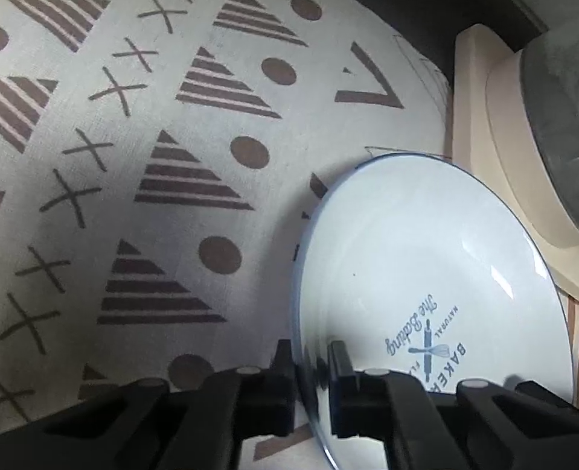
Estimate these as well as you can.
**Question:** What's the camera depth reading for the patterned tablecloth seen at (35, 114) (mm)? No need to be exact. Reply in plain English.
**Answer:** I'd say 139 mm.

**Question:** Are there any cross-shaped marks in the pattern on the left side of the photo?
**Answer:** Yes, there are several cross-shaped marks on the left side.

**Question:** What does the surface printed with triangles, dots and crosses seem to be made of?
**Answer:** It seems to be made of woven fabric.

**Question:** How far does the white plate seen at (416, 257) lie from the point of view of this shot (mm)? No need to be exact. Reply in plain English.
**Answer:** Maybe 197 mm.

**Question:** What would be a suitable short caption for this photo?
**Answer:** Gripper at a plate's rim

